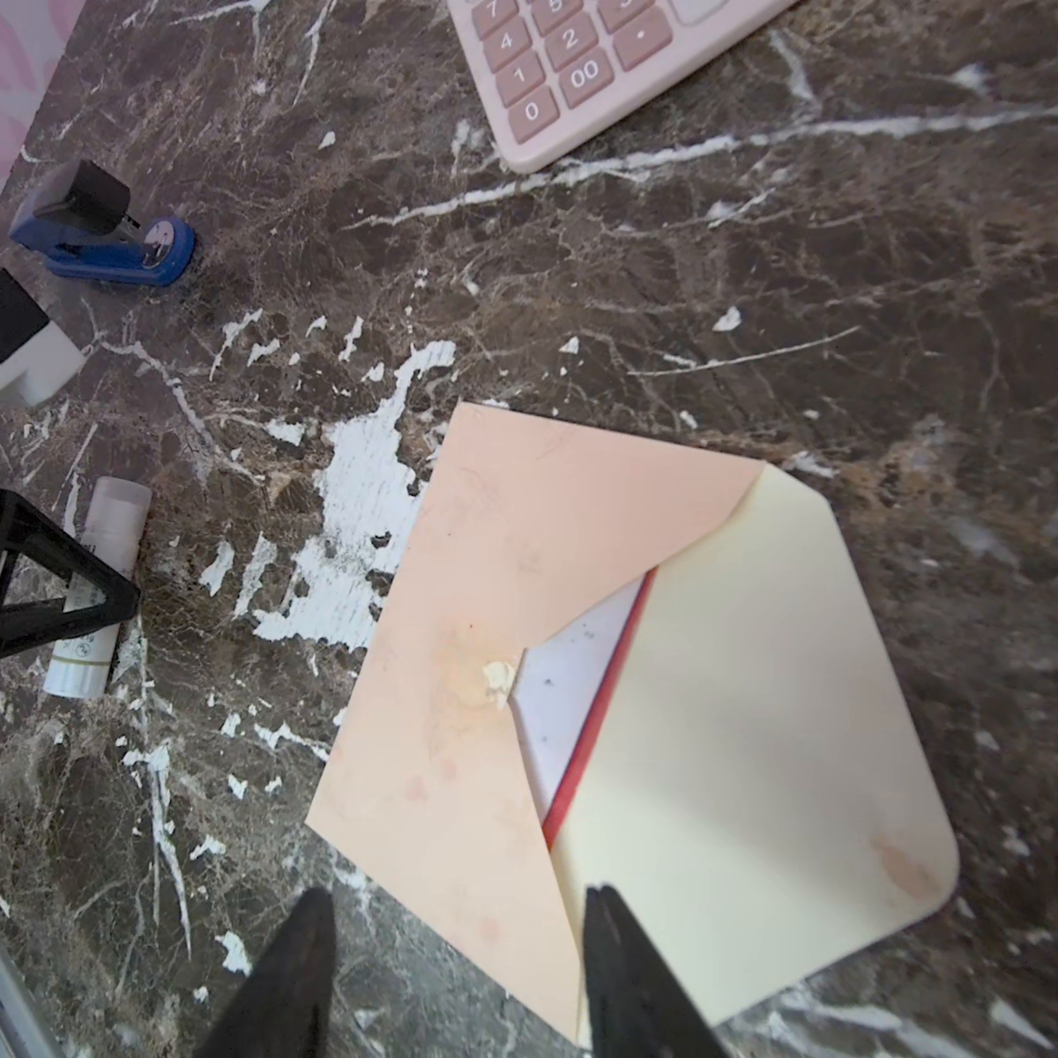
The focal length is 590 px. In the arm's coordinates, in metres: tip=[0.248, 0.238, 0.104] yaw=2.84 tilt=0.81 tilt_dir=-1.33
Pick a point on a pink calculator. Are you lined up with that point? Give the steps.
Pink calculator: pixel (575, 64)
Spot straight below the gripper: (602, 769)
Error right in the picture ≈ 0.004 m
Error up in the picture ≈ 0.235 m
Picture right, in the arm's axes = (cos(yaw), sin(yaw)) = (cos(2.84), sin(2.84)) = (-0.955, 0.297)
Picture up, in the arm's axes = (-sin(yaw), cos(yaw)) = (-0.297, -0.955)
Move = error right × picture right + error up × picture up = 0.004 × (-0.955, 0.297) + 0.235 × (-0.297, -0.955) = (-0.074, -0.223) m
Goal = tip + move = (0.248, 0.238) + (-0.074, -0.223) = (0.174, 0.015) m
Length of the move = √((-0.074)² + (-0.223)²) = 0.235 m
Lined up (within 0.02 m)? 0.235 ≥ 0.02, so no
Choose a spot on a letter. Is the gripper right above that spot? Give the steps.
Letter: pixel (575, 677)
Spot straight below the gripper: (602, 769)
Error right in the picture ≈ -0.008 m
Error up in the picture ≈ 0.025 m
Picture right, in the arm's axes = (cos(yaw), sin(yaw)) = (cos(2.84), sin(2.84)) = (-0.955, 0.297)
Picture up, in the arm's axes = (-sin(yaw), cos(yaw)) = (-0.297, -0.955)
Move = error right × picture right + error up × picture up = -0.008 × (-0.955, 0.297) + 0.025 × (-0.297, -0.955) = (0.000, -0.026) m
Goal = tip + move = (0.248, 0.238) + (0.000, -0.026) = (0.248, 0.212) m
Length of the move = √(0.000² + (-0.026)²) = 0.026 m
Lined up (within 0.02 m)? 0.026 ≥ 0.02, so no
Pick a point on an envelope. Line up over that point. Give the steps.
Envelope: pixel (465, 567)
Spot straight below the gripper: (602, 769)
Error right in the picture ≈ -0.046 m
Error up in the picture ≈ 0.061 m
Picture right, in the arm's axes = (cos(yaw), sin(yaw)) = (cos(2.84), sin(2.84)) = (-0.955, 0.297)
Picture up, in the arm's axes = (-sin(yaw), cos(yaw)) = (-0.297, -0.955)
Move = error right × picture right + error up × picture up = -0.046 × (-0.955, 0.297) + 0.061 × (-0.297, -0.955) = (0.026, -0.072) m
Goal = tip + move = (0.248, 0.238) + (0.026, -0.072) = (0.274, 0.166) m
Length of the move = √(0.026² + (-0.072)²) = 0.077 m
Lined up to begin with (within 0.02 m)? 0.077 ≥ 0.02, so no
